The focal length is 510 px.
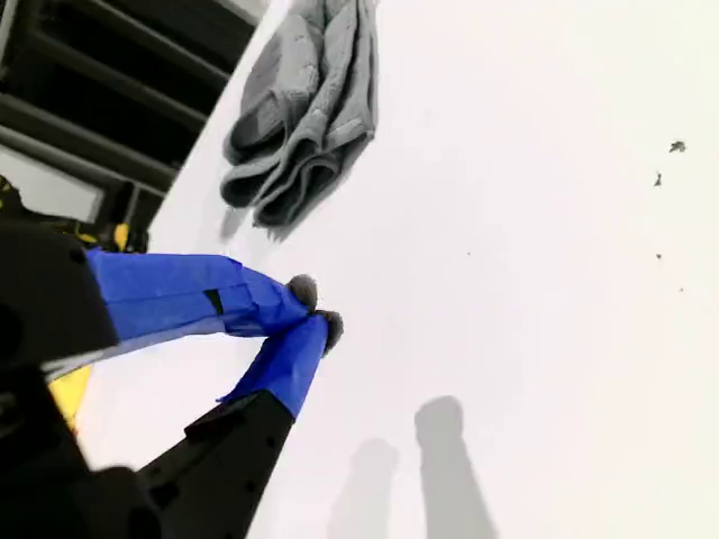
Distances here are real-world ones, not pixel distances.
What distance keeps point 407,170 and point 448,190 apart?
0.041m

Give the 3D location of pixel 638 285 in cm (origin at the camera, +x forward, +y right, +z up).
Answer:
(12.0, 6.5, -0.4)

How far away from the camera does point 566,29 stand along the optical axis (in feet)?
0.583

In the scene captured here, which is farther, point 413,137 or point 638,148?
point 413,137

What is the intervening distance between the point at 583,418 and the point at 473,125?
128 millimetres

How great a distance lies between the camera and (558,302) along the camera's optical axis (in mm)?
138

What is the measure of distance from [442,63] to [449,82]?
0.064 ft

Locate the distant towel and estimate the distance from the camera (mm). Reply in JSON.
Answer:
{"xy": [305, 101], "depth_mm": 328}

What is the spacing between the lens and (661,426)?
0.105 m

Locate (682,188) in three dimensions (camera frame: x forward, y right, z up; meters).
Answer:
(0.120, 0.075, 0.019)

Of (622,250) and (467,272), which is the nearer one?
(622,250)

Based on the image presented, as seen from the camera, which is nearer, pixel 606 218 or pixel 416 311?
pixel 606 218

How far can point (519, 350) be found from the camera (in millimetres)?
144

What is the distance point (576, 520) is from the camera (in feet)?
0.367

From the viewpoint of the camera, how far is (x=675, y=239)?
117 millimetres

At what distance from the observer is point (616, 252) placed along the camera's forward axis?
0.129 meters

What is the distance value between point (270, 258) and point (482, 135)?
0.190 metres

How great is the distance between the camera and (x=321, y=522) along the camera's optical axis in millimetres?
193
